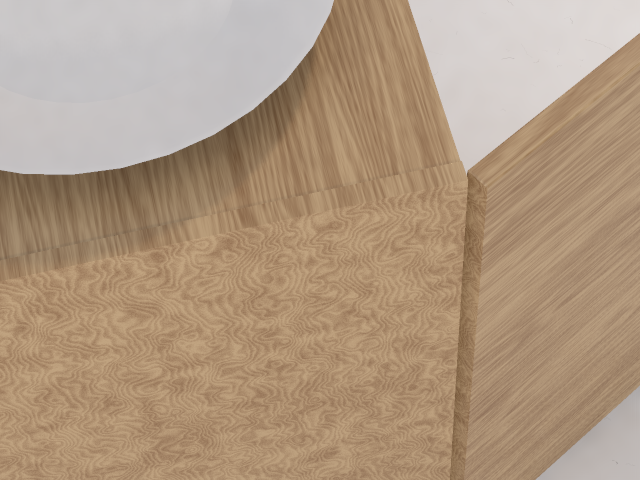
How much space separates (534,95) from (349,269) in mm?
651

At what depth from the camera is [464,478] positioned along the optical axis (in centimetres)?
107.6

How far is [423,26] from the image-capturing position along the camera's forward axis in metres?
1.462

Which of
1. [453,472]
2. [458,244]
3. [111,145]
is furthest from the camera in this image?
[453,472]

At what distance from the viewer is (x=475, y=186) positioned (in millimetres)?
768

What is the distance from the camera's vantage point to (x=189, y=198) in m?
0.762

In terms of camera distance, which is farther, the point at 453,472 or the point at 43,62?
the point at 453,472

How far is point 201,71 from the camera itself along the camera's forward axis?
2.600ft

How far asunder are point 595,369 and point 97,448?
39.1 centimetres

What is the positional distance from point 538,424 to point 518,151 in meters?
0.398

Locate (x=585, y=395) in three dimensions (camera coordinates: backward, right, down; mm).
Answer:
(-1158, 197, 115)

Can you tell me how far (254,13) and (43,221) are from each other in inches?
6.13

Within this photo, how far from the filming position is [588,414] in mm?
1204

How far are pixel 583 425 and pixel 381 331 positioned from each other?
1.289ft

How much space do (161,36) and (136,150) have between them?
0.279 ft

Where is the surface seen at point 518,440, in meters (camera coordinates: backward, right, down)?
(-1.110, 0.141, 0.142)

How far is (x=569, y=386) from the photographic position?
1.109 metres

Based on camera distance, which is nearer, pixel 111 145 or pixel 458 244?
pixel 111 145

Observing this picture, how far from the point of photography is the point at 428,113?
0.781 m

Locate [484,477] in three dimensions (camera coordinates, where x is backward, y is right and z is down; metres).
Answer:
(-1.111, 0.117, 0.169)

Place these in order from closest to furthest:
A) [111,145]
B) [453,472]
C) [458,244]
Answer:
[111,145]
[458,244]
[453,472]

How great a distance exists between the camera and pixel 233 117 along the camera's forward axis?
755 mm
